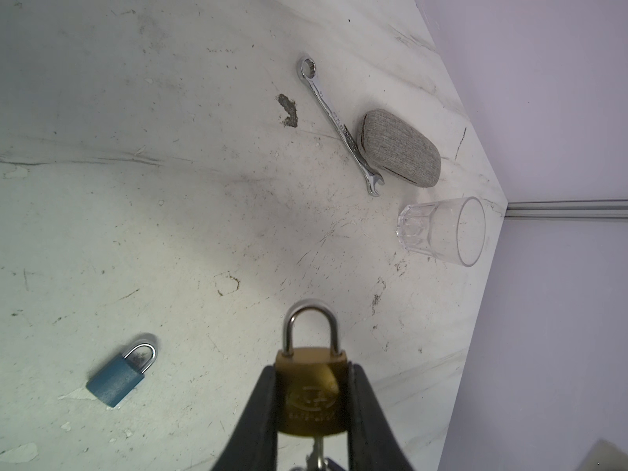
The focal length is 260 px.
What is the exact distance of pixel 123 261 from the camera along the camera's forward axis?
0.19 m

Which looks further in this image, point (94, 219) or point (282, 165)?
point (282, 165)

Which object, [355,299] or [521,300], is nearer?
[355,299]

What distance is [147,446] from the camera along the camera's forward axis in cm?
21.0

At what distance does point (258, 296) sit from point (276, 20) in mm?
250

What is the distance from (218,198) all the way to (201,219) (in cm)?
2.3

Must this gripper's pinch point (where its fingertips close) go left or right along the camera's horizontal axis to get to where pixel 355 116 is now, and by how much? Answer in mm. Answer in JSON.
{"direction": "right", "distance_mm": 52}

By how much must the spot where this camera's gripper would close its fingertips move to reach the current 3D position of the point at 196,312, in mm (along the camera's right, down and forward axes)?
(-99, 11, 131)

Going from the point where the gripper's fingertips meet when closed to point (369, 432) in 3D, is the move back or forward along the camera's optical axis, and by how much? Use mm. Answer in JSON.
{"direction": "back", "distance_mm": 32}

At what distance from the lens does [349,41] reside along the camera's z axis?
12.15 inches

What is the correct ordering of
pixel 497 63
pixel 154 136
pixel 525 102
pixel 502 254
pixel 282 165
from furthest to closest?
pixel 502 254 → pixel 525 102 → pixel 497 63 → pixel 282 165 → pixel 154 136

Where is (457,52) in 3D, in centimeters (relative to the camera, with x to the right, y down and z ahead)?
(23.5, -27.9, 43.0)

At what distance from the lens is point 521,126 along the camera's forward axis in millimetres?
492

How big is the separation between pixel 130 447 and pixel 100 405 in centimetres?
4.2

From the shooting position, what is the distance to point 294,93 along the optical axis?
0.27m

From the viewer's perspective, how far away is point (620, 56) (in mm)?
350

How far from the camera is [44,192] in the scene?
166 millimetres

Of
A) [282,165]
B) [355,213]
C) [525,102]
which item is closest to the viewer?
[282,165]

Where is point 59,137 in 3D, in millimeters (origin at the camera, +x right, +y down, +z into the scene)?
(-163, -58, 168)

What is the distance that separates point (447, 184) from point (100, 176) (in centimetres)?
48.1

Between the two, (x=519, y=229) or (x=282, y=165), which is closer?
(x=282, y=165)

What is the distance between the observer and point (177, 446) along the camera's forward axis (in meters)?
0.22

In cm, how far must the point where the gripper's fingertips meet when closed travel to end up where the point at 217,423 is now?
20.5

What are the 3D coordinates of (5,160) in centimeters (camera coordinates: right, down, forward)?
(-18.2, -4.1, 15.5)

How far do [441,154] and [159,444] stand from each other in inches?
19.83

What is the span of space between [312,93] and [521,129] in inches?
17.74

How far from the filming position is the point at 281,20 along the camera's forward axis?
25.5 cm
